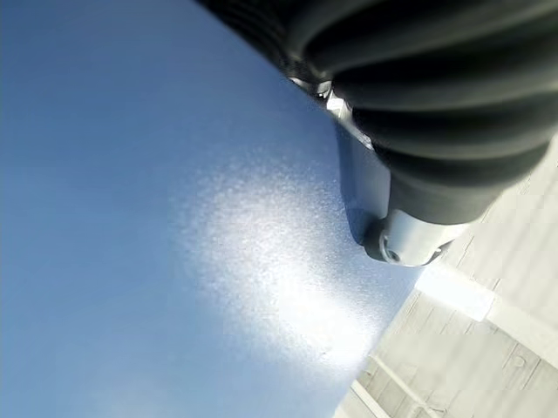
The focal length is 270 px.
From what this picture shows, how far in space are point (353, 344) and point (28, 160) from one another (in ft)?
0.54

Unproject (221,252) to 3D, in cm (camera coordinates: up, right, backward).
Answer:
(-0.7, -1.6, -6.7)

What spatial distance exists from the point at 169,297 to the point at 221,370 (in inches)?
2.47

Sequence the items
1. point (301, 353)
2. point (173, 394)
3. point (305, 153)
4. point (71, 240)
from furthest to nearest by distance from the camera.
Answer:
point (301, 353) > point (173, 394) > point (305, 153) > point (71, 240)

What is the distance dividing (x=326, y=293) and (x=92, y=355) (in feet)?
0.30

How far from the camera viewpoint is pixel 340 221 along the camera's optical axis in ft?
0.29

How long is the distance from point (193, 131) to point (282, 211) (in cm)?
3.0

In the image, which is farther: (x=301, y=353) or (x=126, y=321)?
(x=301, y=353)

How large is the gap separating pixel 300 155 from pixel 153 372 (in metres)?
0.08

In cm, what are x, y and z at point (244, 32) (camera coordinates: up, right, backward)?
(4.1, -0.9, -5.8)

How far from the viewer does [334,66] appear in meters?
0.06

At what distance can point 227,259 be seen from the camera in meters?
0.07

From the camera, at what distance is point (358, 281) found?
139mm

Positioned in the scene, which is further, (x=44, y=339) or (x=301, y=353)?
(x=301, y=353)

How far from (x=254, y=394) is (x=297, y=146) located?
117mm

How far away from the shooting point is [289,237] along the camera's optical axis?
0.258ft

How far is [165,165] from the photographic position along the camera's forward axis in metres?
0.05

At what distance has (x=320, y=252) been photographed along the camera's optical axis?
0.10m

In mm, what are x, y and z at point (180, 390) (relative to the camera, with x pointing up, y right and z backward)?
(-62, -39, -102)

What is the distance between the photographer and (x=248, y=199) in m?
0.07

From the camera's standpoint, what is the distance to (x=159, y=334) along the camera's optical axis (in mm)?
66

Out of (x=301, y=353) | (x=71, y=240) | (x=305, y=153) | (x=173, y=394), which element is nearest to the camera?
(x=71, y=240)

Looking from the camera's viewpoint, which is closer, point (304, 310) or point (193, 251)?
point (193, 251)
